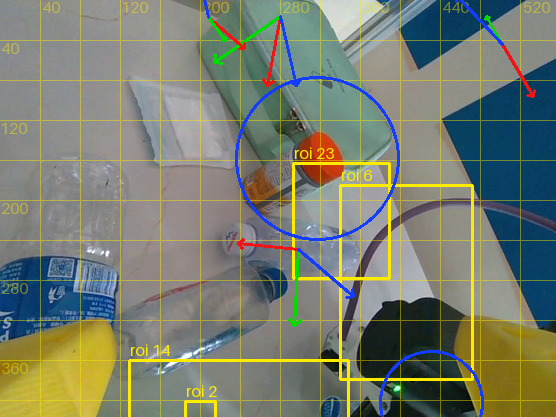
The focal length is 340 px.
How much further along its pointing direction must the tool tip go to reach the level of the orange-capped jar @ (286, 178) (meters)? 0.259
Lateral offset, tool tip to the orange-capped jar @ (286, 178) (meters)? 0.005 to the right
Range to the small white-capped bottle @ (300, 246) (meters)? 0.352
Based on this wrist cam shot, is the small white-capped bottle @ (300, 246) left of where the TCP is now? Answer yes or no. no
